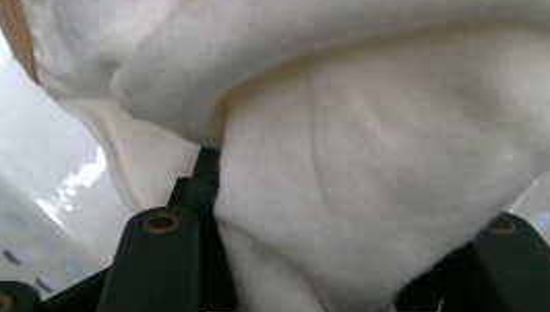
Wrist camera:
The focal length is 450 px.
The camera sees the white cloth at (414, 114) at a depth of 61 mm.
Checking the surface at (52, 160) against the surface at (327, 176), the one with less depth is the surface at (327, 176).
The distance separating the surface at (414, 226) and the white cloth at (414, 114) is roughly 17 mm.
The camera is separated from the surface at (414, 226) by 66 mm.
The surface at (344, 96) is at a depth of 65 mm.
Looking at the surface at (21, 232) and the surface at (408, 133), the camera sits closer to the surface at (408, 133).
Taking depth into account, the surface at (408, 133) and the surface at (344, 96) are 11 mm apart.
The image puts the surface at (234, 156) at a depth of 77 mm.
